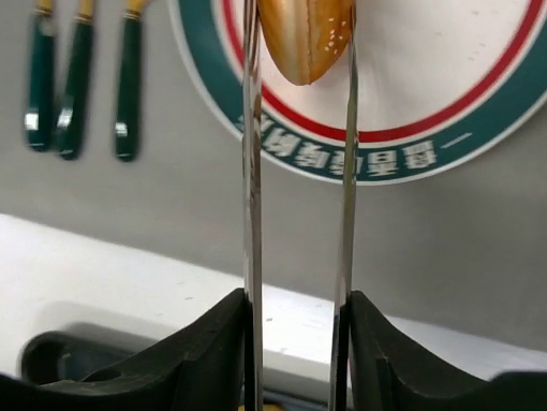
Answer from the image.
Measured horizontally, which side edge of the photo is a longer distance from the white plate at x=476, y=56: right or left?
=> left
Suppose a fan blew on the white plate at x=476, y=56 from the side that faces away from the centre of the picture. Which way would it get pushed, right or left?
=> left
